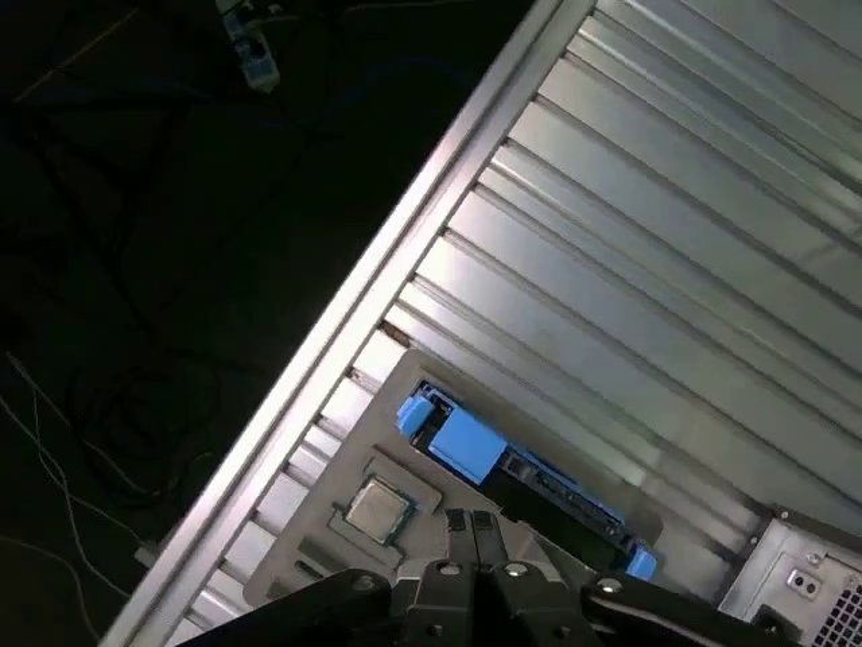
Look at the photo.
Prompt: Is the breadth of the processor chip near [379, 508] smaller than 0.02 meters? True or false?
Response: False

